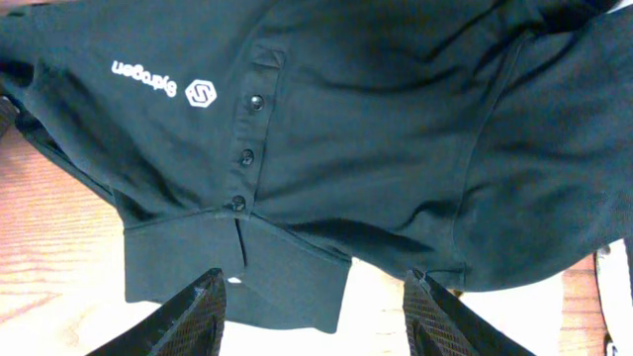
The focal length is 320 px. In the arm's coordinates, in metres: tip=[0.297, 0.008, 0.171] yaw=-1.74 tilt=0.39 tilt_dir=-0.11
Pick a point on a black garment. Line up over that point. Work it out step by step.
Black garment: at (376, 148)
Going straight down, the gripper lands at: (320, 209)
Error right in the picture ~ 0.047 m
Error up in the picture ~ 0.052 m
Picture right, in the arm's axes = (cos(yaw), sin(yaw)) = (cos(-1.74), sin(-1.74)) = (-0.168, -0.986)
Picture up, in the arm's axes = (-sin(yaw), cos(yaw)) = (0.986, -0.168)
Move = error right * picture right + error up * picture up = 0.047 * (-0.168, -0.986) + 0.052 * (0.986, -0.168) = (0.043, -0.055) m
New position = tip + move = (0.297, 0.008) + (0.043, -0.055) = (0.340, -0.047) m
Length of the move = sqrt(0.043**2 + (-0.055)**2) = 0.070 m
Already lined up (within 0.02 m)? 0.070 >= 0.02, so no
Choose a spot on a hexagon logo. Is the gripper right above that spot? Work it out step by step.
Hexagon logo: at (201, 94)
Going straight down, the gripper lands at: (320, 209)
Error right in the picture ~ -0.101 m
Error up in the picture ~ 0.098 m
Picture right, in the arm's axes = (cos(yaw), sin(yaw)) = (cos(-1.74), sin(-1.74)) = (-0.168, -0.986)
Picture up, in the arm's axes = (-sin(yaw), cos(yaw)) = (0.986, -0.168)
Move = error right * picture right + error up * picture up = -0.101 * (-0.168, -0.986) + 0.098 * (0.986, -0.168) = (0.114, 0.083) m
New position = tip + move = (0.297, 0.008) + (0.114, 0.083) = (0.411, 0.091) m
Length of the move = sqrt(0.114**2 + 0.083**2) = 0.141 m
Lined up (within 0.02 m)? 0.141 >= 0.02, so no
